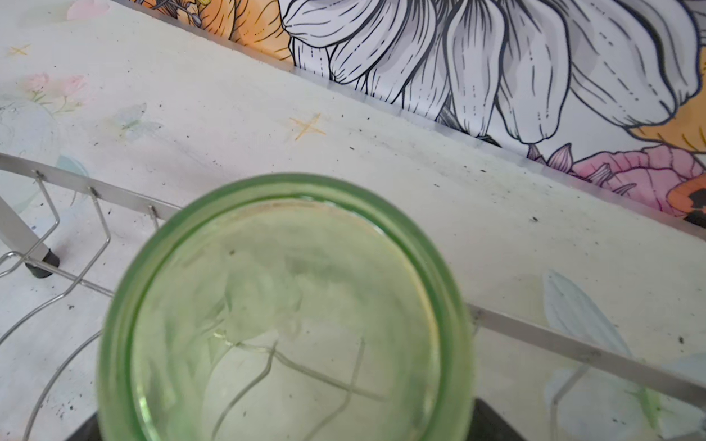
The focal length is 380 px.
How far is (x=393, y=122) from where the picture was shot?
313mm

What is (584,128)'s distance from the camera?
0.294 m

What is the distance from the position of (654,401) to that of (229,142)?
0.950 feet

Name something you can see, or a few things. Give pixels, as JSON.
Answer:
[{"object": "green tumbler", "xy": [284, 344]}]

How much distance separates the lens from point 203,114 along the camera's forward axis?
0.999ft

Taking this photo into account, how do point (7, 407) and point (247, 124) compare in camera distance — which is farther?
point (247, 124)

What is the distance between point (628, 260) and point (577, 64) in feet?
0.390

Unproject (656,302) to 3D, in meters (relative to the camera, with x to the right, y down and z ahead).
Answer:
(0.166, 0.042, 0.245)

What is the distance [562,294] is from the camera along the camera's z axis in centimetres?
24.1

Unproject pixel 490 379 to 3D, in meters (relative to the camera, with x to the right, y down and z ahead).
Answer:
(0.067, 0.075, 0.208)

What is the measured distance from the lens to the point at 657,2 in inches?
9.09

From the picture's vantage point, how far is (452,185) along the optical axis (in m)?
0.282

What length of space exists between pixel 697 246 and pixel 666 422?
0.383 ft

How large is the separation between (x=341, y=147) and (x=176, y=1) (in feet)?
0.980

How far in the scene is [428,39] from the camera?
301mm

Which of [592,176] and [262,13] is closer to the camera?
[592,176]

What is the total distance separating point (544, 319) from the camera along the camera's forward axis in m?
0.231

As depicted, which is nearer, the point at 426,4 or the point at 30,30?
the point at 426,4
